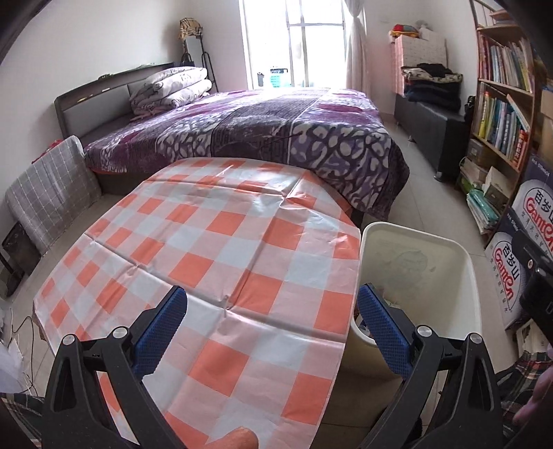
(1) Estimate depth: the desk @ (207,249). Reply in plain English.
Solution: It's about 13.2 in away.
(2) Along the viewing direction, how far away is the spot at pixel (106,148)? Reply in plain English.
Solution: I'd say 34.3 in.
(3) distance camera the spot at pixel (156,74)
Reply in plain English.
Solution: Approximately 49.4 in.
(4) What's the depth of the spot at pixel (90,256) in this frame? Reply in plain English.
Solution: That's 13.3 in.
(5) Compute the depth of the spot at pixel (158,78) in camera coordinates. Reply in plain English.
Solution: 48.7 in or so.
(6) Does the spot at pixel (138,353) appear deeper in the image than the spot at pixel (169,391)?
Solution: No.
